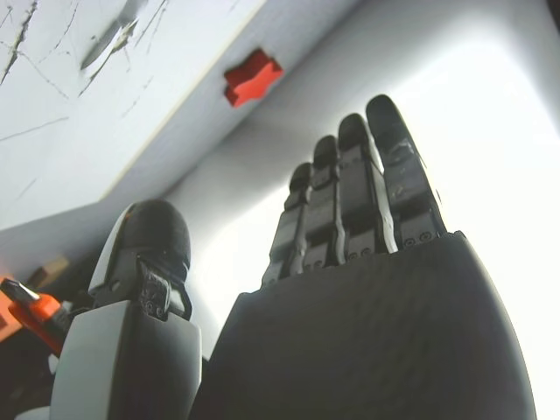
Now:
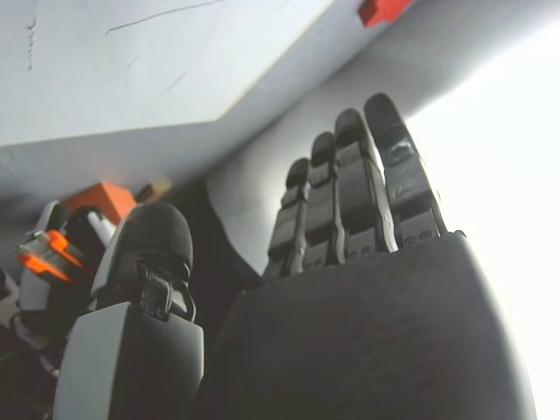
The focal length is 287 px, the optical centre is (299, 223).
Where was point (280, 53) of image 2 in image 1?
[149, 139]
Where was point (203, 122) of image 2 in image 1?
[83, 206]
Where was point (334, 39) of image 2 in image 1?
[210, 117]
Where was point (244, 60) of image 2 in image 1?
[106, 153]
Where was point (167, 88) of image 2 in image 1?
[18, 194]
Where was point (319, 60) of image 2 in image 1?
[203, 133]
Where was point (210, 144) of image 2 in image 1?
[104, 219]
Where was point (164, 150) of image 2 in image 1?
[44, 238]
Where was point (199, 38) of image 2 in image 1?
[36, 151]
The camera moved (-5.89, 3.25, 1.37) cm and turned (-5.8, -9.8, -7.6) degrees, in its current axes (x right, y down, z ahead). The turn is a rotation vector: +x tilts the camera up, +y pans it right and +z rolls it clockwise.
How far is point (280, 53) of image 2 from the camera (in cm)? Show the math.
Match in image 1: (149, 139)
Lens distortion: small
With the camera's turn undone = (149, 139) rotated by (5.8, 9.8, 7.6) degrees = (216, 98)
Parallax in x = 216 - 280 = -64 px
Pixels from centre = 216 - 299 = -83 px
Depth = (focal length × move right - pixels from centre × move ahead) / parallax = (287 × (-5.89) - (-83) × 1.37) / (-64) = (-1690.43 - (-113.71)) / (-64) = -1576.72 / (-64) = 24.6 cm
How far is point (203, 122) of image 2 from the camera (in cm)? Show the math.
Match in image 1: (83, 206)
Lens distortion: small
With the camera's turn undone = (83, 206) rotated by (5.8, 9.8, 7.6) degrees = (155, 157)
Parallax in x = 155 - 203 = -48 px
Pixels from centre = 155 - 299 = -144 px
Depth = (focal length × move right - pixels from centre × move ahead) / parallax = (287 × (-5.89) - (-144) × 1.37) / (-48) = (-1690.43 - (-197.28)) / (-48) = -1493.15 / (-48) = 31.1 cm
